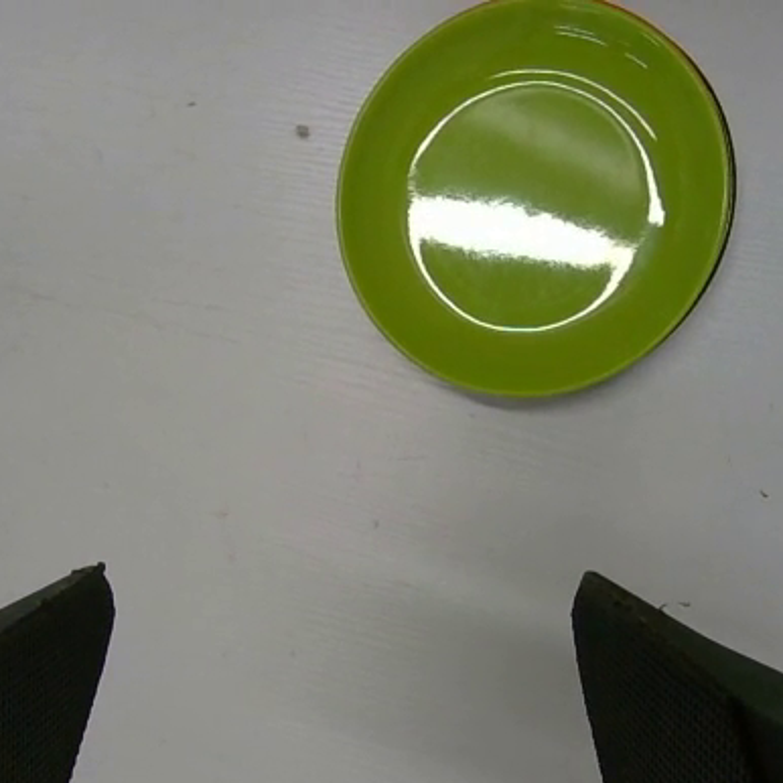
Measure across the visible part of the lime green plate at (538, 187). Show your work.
Actual size ~ 15.3 cm
Opposite edges: (339, 197), (733, 197)
Size in the image = 733 - 339 = 394 px
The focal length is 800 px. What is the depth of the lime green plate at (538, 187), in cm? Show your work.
Distance from the camera = focal length * actual size / size in the image = 800 * 15.3 / 394 = 31.1 cm
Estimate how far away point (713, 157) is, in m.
0.299
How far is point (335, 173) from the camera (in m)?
0.353
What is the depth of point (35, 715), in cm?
11.5
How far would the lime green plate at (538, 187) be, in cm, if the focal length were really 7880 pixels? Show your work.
Distance from the camera = focal length * actual size / size in the image = 7880 * 15.3 / 394 = 306.0 cm
